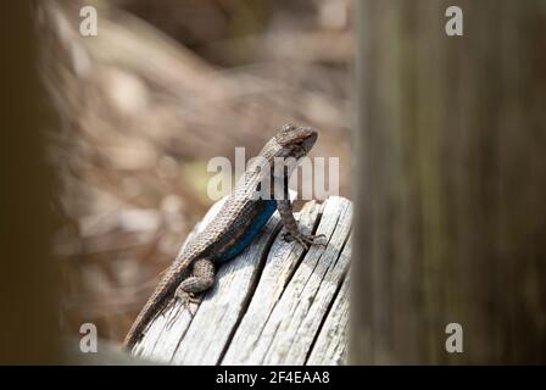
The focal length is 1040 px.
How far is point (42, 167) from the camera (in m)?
0.140
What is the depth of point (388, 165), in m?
0.175
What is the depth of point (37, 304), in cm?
14.0
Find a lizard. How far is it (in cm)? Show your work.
Pixel: (233, 226)
Edges: (126, 347), (316, 131)
Size in pixels = sqrt((316 - 126)^2 + (347 - 131)^2) = 288 px
Real size: about 9.0 cm
Depth = focal length * real size / size in pixels = 1040 * 9.0 / 288 = 32.5 cm
